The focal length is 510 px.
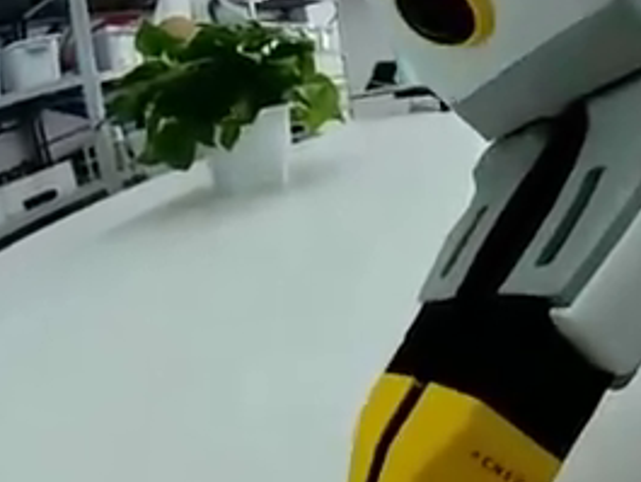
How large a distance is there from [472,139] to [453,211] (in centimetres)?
56.5

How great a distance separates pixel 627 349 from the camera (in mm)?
77

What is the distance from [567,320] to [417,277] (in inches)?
11.03

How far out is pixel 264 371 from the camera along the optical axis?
26.9 centimetres

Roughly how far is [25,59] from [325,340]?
2.331 m

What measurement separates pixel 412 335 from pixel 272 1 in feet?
14.514

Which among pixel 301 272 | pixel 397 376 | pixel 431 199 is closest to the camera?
pixel 397 376

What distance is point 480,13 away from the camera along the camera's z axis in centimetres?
11.0

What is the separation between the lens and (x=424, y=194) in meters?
0.593

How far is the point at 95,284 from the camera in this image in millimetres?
507

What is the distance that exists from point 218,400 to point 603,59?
0.226 meters

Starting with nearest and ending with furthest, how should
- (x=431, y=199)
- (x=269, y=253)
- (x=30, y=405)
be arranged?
(x=30, y=405) < (x=269, y=253) < (x=431, y=199)

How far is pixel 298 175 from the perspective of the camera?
0.863 m

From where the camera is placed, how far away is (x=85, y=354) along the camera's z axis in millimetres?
341

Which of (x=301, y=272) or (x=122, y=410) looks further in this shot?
(x=301, y=272)

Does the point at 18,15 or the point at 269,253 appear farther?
the point at 18,15

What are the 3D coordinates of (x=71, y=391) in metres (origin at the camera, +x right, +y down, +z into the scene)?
(-0.163, 0.086, 0.293)

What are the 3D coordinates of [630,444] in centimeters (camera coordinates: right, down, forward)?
(12.3, 7.5, 16.4)

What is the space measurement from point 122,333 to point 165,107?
0.467 metres

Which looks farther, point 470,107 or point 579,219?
point 470,107

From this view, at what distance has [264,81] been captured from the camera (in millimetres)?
732

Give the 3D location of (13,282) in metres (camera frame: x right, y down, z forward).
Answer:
(-0.438, 0.030, 0.636)

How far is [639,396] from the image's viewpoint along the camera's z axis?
190mm
